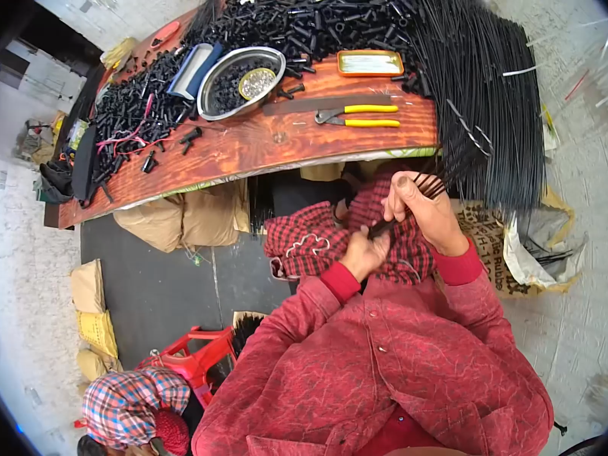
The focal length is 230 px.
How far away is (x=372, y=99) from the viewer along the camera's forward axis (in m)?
0.41

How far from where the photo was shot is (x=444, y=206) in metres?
0.24

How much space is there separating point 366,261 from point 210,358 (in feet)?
3.11

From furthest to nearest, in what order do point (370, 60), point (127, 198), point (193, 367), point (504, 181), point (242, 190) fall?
point (242, 190) → point (193, 367) → point (127, 198) → point (370, 60) → point (504, 181)

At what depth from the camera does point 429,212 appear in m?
0.24

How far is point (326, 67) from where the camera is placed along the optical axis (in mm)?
447

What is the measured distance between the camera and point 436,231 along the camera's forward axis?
0.25 meters

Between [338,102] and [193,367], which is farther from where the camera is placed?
[193,367]

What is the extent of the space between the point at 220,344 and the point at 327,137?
1118 millimetres

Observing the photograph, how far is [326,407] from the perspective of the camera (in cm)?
16.6

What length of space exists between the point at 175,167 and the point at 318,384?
563 millimetres

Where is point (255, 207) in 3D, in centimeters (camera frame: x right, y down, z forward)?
(-27.1, -11.1, 129.1)

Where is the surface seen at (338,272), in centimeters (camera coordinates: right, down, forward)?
(6.3, 8.2, 42.6)

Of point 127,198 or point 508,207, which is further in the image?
point 127,198

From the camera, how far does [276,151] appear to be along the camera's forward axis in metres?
0.45

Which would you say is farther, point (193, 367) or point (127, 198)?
point (193, 367)

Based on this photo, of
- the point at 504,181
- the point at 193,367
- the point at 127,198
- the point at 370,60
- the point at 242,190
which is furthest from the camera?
the point at 242,190

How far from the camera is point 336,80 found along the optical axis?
0.44 m

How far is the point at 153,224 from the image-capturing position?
88.8 centimetres

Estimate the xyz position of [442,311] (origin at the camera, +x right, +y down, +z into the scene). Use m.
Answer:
(0.282, 0.175, 0.399)

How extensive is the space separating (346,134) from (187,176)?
1.213ft

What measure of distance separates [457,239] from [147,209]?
103.5cm

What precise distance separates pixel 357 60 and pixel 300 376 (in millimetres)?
596
